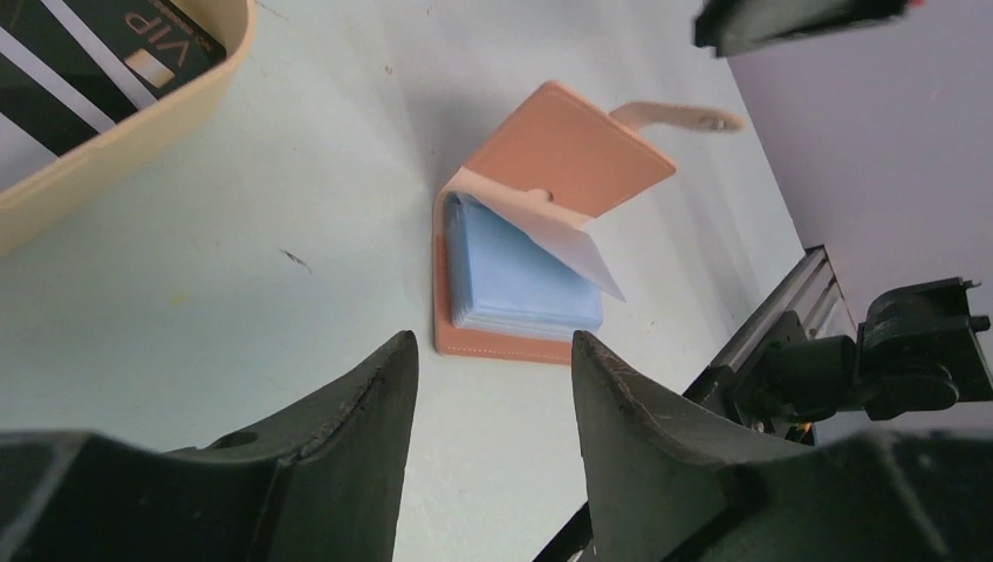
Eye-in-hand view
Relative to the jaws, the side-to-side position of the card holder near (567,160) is 3.5 cm to the right.
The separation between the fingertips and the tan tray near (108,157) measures 11.9 cm.
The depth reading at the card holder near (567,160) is 24.4 cm.
